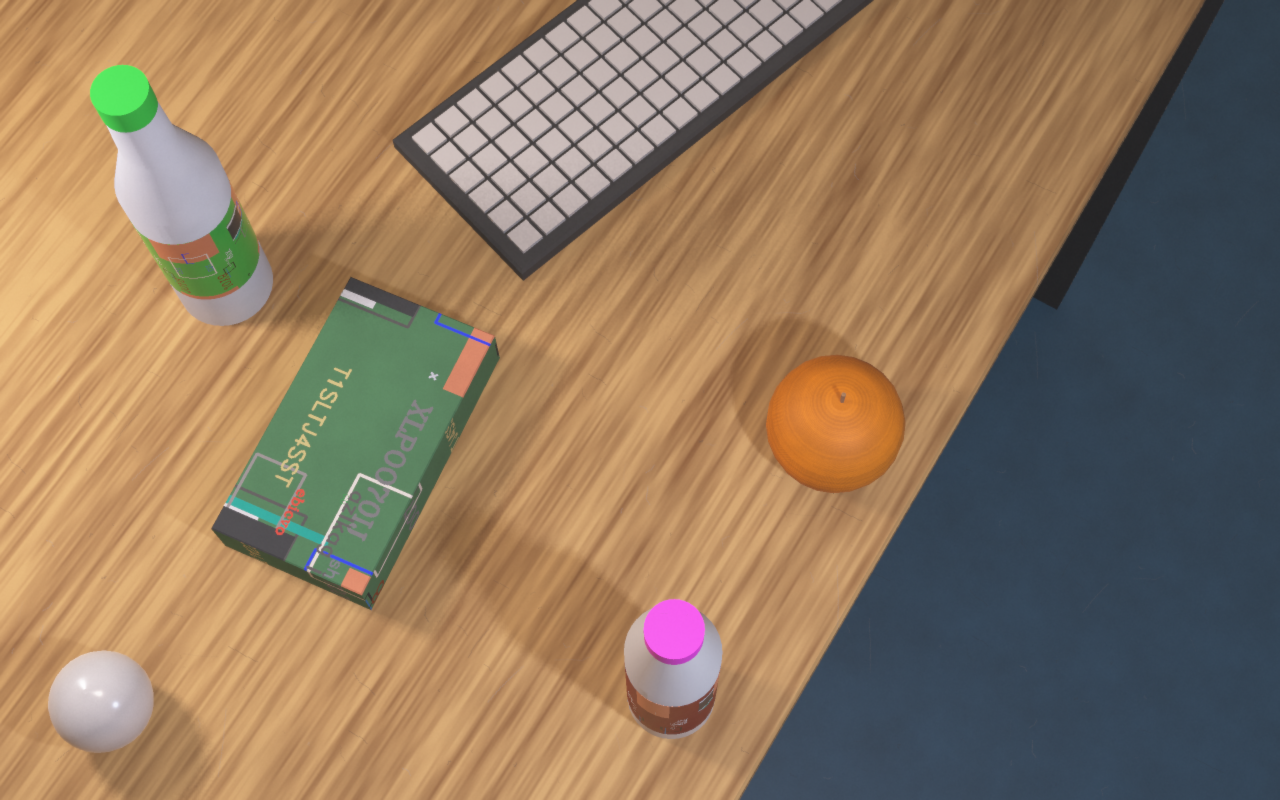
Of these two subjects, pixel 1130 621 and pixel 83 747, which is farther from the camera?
pixel 1130 621

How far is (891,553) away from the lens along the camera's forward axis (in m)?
1.65

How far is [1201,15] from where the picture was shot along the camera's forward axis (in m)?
1.26

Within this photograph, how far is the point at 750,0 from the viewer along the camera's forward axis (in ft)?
3.72

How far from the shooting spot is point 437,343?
1.02 meters

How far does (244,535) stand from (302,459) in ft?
0.18

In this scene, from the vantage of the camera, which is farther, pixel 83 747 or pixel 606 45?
pixel 606 45

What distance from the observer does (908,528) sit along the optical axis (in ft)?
5.45

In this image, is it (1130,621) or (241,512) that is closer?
(241,512)

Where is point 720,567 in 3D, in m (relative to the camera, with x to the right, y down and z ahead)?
(0.048, 0.100, 1.011)

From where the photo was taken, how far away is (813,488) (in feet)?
3.27

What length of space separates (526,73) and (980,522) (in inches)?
29.87

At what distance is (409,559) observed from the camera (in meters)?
1.01

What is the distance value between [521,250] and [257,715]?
0.33 meters

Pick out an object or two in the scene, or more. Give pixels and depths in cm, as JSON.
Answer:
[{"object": "ball", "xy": [101, 701], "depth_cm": 93.0}]

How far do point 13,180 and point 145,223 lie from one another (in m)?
0.22

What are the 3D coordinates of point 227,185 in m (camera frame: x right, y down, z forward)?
(-0.235, -0.122, 0.967)

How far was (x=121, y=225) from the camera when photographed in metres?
1.10
